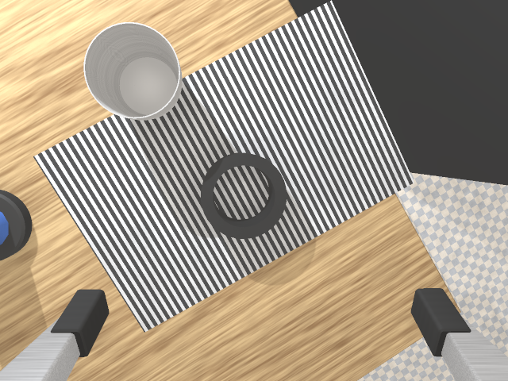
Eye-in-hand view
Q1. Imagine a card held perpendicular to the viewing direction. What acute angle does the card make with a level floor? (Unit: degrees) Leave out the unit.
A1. 9

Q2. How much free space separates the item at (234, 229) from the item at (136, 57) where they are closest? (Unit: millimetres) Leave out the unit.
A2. 81

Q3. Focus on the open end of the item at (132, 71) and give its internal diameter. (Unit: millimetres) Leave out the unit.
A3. 91

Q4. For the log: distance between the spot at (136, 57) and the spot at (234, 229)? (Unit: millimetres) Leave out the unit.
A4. 244

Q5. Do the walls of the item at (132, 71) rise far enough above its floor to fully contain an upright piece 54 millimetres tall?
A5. Yep

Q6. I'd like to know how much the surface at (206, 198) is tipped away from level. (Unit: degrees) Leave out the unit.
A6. 0

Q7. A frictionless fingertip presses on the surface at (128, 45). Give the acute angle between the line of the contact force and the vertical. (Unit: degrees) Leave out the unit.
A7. 83

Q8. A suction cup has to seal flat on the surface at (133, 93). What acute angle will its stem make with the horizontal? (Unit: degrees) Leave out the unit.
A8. 90

